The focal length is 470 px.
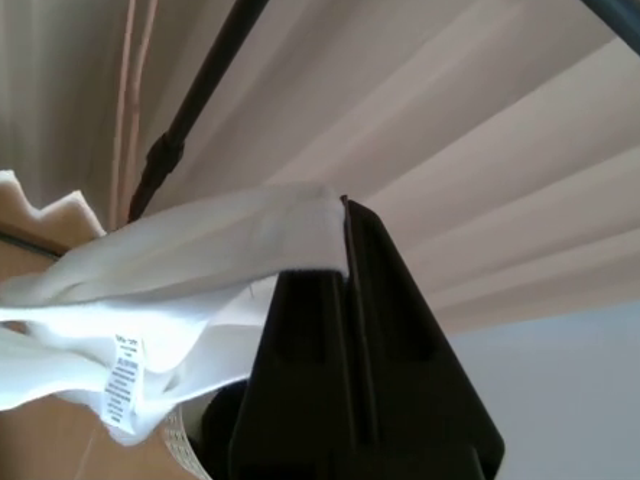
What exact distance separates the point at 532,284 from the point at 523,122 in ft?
1.846

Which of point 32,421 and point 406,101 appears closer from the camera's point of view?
point 406,101

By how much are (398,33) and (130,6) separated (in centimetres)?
36.5

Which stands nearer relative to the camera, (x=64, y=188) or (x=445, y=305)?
(x=64, y=188)

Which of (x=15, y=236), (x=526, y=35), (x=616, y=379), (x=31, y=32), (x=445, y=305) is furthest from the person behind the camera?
(x=445, y=305)

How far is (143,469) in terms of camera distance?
3.677 feet

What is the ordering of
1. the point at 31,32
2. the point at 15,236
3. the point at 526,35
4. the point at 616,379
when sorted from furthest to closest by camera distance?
the point at 15,236 → the point at 616,379 → the point at 31,32 → the point at 526,35

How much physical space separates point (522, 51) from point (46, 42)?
2.118 feet

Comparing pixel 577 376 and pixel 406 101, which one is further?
pixel 577 376

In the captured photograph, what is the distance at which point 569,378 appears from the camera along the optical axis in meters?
1.072

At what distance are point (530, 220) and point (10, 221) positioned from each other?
46.39 inches

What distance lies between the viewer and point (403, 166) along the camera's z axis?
0.781 m

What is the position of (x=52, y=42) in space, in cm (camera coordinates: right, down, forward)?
(-39.1, -28.9, 66.7)

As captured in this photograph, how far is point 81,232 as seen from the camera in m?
1.218

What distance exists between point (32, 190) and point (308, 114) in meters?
0.762

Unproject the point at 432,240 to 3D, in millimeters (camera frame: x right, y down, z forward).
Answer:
(235, 2, 996)

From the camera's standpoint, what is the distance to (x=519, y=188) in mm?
780

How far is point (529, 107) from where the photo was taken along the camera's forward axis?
2.029 ft

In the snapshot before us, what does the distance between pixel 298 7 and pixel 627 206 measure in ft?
1.961

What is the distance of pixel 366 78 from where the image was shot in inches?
24.98

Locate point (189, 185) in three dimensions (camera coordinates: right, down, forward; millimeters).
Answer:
(-296, -123, 1060)

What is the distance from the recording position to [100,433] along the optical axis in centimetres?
109.3

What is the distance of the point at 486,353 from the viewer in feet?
4.223
